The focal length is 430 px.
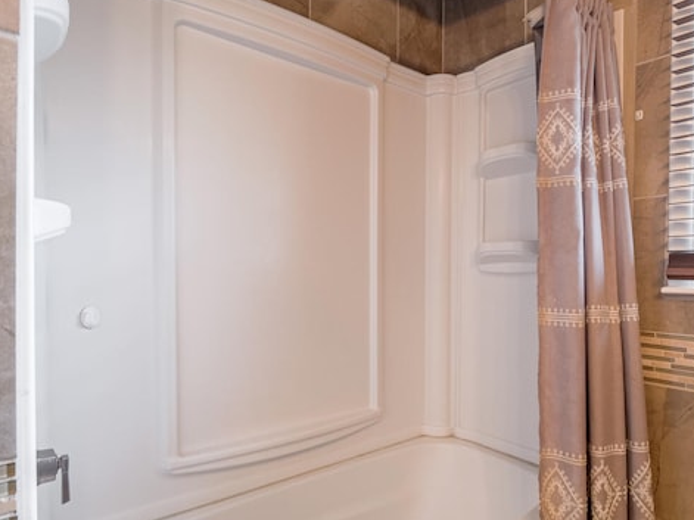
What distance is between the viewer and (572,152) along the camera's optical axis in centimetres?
104

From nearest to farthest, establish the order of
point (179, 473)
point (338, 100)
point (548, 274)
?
point (548, 274), point (179, 473), point (338, 100)

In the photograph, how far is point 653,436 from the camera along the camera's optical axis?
3.61 ft

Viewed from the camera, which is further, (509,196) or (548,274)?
(509,196)

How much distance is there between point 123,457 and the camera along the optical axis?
118 centimetres

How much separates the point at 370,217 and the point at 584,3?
920 mm

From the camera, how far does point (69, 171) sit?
1.15 metres

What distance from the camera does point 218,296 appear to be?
1336mm

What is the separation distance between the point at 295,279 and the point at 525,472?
3.50ft

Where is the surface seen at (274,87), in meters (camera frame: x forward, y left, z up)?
(1.46, 0.23, 0.55)

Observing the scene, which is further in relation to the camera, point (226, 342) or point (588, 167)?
point (226, 342)

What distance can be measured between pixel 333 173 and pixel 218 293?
59 centimetres

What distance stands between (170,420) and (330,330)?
1.90ft

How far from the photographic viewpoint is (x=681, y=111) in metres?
1.11

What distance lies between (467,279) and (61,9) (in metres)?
1.51

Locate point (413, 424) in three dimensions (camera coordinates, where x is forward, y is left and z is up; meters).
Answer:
(1.77, -0.29, -0.70)

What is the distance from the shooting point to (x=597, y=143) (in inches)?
43.7

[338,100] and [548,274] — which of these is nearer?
[548,274]

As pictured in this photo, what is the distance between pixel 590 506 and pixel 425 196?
1269 millimetres

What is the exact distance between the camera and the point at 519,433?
4.99ft

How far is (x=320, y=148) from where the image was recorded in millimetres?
1552

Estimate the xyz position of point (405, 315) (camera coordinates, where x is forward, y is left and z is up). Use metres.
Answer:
(1.79, -0.25, -0.24)

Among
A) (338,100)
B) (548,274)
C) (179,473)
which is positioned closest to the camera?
(548,274)
